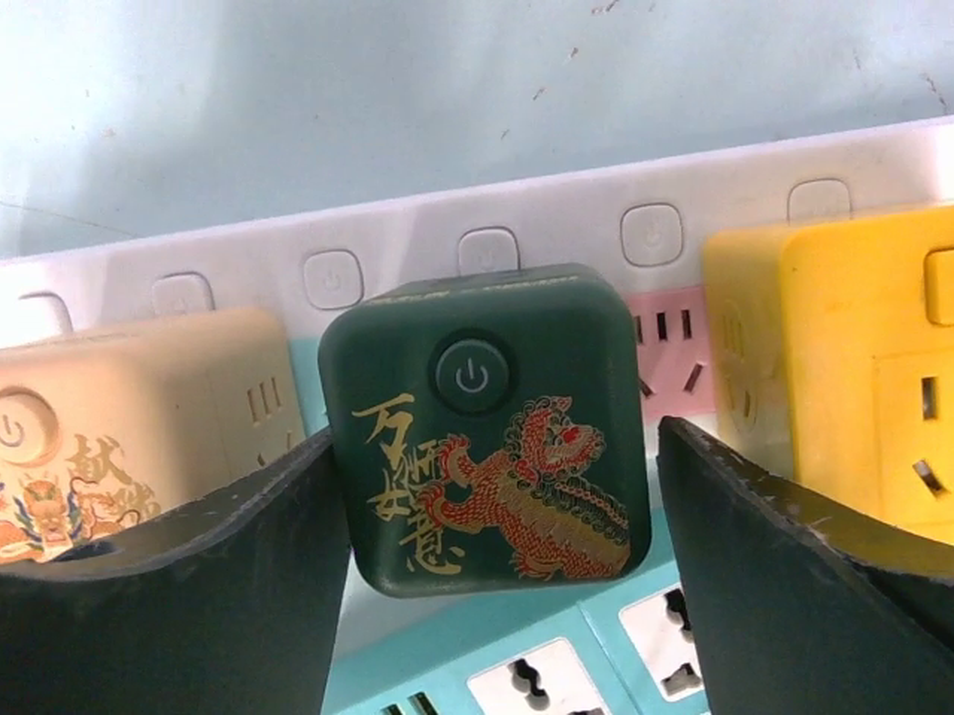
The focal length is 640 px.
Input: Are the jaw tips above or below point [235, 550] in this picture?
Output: above
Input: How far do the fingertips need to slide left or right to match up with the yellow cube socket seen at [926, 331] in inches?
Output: right by 2.7
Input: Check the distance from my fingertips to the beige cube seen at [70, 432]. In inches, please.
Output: 3.4
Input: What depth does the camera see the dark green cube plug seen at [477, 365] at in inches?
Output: 4.3
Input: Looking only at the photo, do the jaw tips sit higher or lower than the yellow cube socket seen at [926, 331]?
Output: lower
